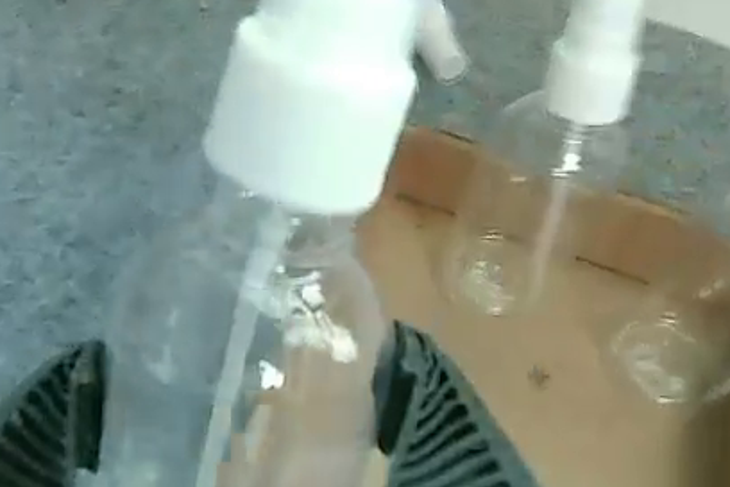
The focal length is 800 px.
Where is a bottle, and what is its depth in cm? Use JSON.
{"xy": [553, 151], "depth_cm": 24.1}
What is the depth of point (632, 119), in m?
0.364
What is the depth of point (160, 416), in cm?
12.4
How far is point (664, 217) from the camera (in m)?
0.287
